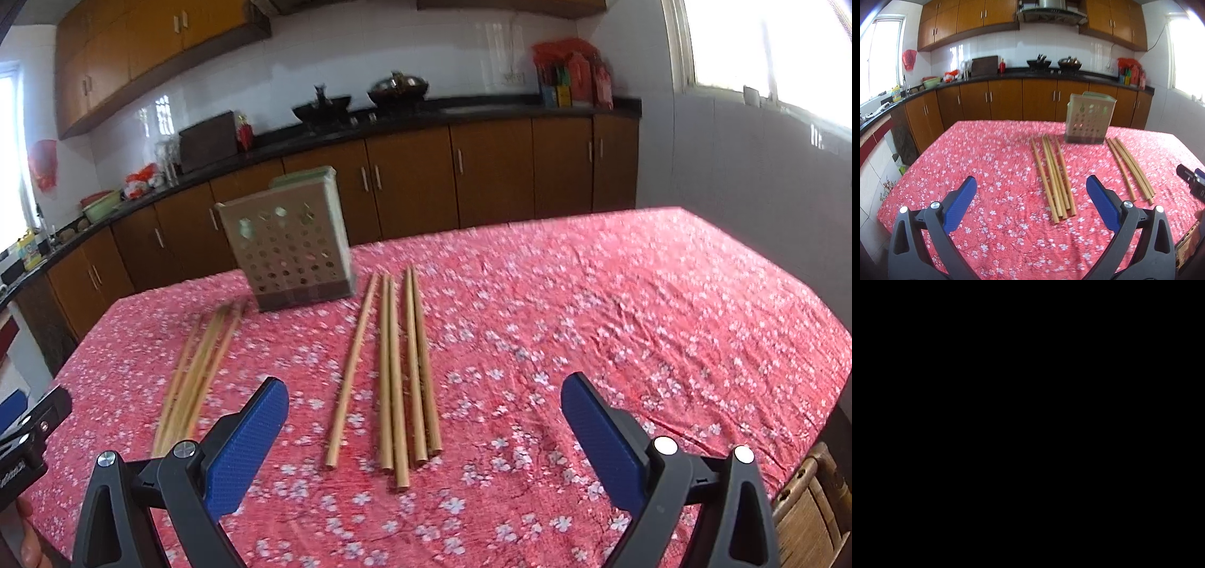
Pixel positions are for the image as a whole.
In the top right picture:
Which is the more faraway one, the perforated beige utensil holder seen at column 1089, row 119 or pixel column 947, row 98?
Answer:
pixel column 947, row 98
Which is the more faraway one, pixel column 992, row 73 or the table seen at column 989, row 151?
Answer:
pixel column 992, row 73
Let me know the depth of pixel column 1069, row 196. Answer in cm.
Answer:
21.5 centimeters
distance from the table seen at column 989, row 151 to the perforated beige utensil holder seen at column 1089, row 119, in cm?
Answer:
28.3 centimeters
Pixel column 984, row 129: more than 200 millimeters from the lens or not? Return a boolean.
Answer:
true
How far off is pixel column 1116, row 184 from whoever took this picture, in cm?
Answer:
23.1 centimeters
